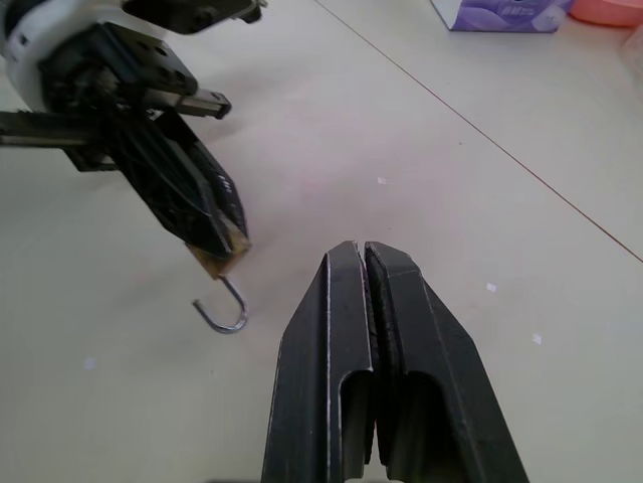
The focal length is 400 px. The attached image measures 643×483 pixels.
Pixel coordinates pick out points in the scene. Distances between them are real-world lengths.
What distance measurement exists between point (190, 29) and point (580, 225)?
0.265 meters

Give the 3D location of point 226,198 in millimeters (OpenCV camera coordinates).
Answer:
(-37, -17, 164)

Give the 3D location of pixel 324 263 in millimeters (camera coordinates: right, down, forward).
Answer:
(2, 5, 81)

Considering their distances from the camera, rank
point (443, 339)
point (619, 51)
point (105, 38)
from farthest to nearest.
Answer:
1. point (619, 51)
2. point (105, 38)
3. point (443, 339)

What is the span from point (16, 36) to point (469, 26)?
38.8 centimetres

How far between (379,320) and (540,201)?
0.254m

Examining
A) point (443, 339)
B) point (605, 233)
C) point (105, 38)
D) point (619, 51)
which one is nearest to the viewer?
point (443, 339)

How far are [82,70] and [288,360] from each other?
143 mm

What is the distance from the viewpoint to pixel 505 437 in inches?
2.17

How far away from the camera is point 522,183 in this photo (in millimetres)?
281

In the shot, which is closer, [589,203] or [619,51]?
[589,203]

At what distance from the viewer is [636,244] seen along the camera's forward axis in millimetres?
262

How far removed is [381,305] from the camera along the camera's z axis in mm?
71

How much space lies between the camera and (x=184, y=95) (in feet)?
0.576

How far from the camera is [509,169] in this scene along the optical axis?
0.288m

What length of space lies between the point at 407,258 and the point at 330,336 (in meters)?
0.026

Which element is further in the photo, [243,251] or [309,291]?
[243,251]

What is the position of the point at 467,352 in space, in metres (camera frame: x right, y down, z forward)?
(0.024, 0.018, 0.064)

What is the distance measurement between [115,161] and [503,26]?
41.0 centimetres

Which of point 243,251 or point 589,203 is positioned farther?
point 589,203

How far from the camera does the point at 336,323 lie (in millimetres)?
66

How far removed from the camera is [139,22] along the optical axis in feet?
0.527

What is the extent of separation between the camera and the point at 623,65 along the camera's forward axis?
39.8 cm
